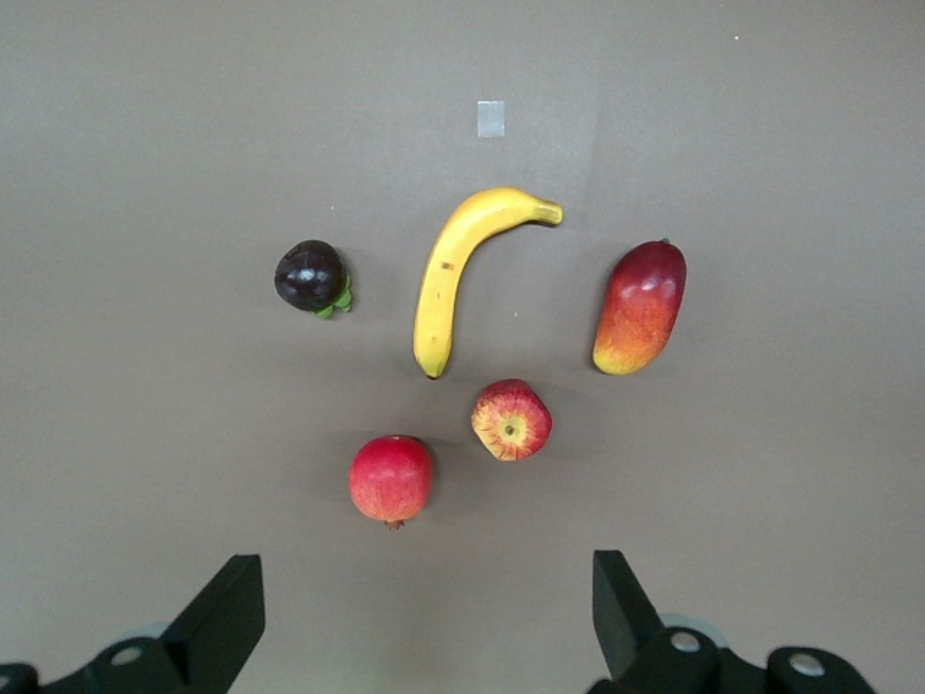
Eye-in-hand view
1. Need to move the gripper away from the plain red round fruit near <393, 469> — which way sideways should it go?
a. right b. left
a.
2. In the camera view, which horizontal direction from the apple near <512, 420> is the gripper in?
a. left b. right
a.
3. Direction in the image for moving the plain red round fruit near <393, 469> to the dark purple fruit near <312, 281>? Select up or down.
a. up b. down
a.
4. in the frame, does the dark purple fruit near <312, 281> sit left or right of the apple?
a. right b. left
b.
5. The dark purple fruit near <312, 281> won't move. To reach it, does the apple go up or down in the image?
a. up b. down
a.
